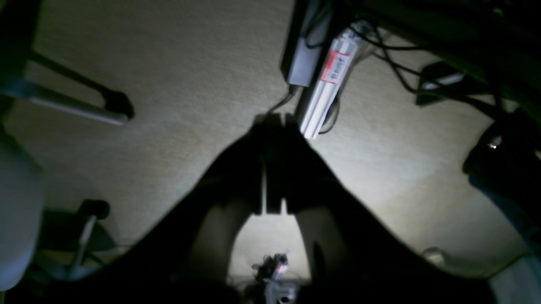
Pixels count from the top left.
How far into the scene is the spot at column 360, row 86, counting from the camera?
70.2 cm.
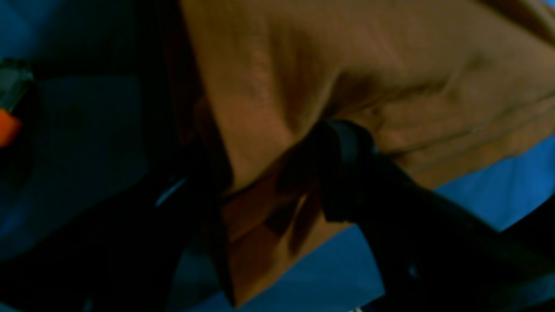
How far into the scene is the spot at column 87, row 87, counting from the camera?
8.6 cm.
